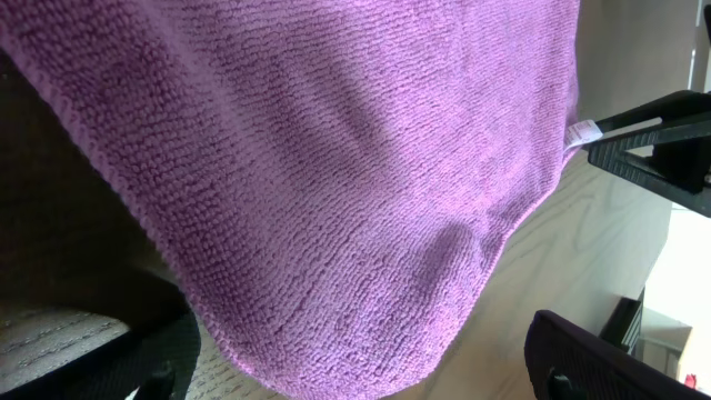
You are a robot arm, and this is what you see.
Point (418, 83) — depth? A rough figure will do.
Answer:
140 millimeters
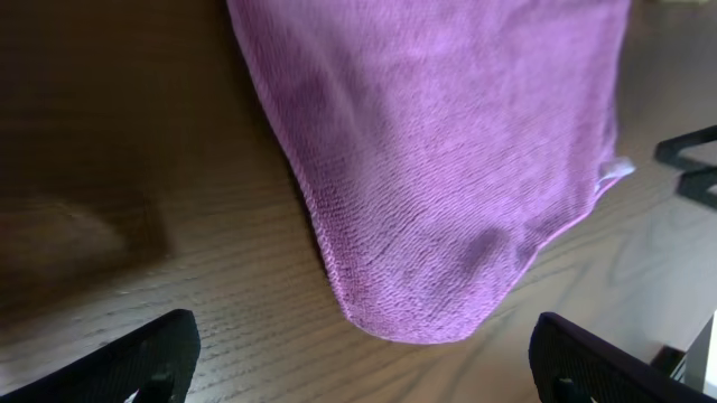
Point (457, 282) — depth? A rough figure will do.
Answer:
162 millimeters
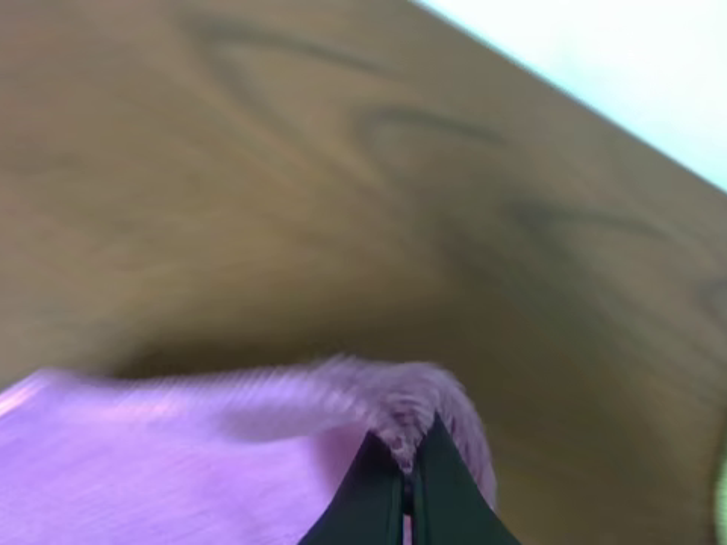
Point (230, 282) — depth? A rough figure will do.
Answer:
222 millimeters
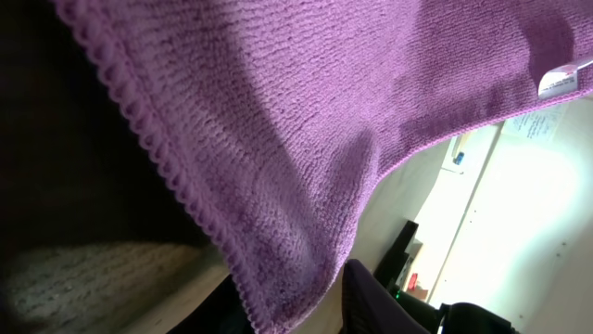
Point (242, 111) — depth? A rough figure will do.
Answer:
73 millimeters
